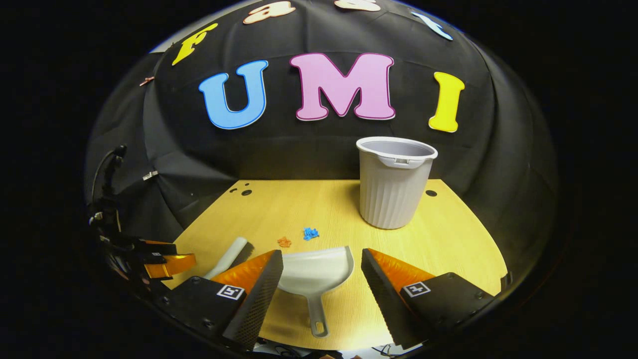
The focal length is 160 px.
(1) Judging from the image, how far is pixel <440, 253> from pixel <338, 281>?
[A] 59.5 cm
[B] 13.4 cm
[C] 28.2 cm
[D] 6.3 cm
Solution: C
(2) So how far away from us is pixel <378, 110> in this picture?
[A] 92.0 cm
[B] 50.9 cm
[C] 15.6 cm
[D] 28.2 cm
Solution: B
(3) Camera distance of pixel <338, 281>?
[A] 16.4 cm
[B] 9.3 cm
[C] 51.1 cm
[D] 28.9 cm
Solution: D
